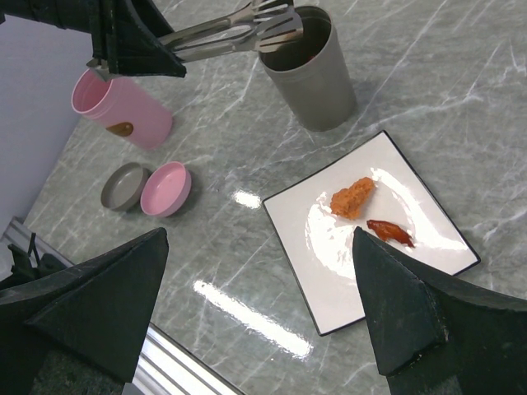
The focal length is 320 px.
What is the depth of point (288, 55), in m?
0.477
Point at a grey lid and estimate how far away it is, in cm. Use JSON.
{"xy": [123, 186], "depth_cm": 67.9}
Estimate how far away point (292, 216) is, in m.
0.491
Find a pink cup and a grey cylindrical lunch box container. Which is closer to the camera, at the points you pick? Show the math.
Pink cup: at (123, 111), depth ≈ 58.8 cm
Grey cylindrical lunch box container: at (318, 78), depth ≈ 42.3 cm
Depths: 42.3 < 58.8
Closer: grey cylindrical lunch box container
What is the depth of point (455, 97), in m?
0.465
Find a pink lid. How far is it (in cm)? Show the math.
Location: (165, 187)
Edges: (154, 216), (180, 163)
Size in the image = √((180 − 154)² + (216 − 163)²) = 59 px
True size ≈ 11.1 cm
Depth = focal length × true size / size in the image = 320 × 11.1 / 59 = 60.2 cm
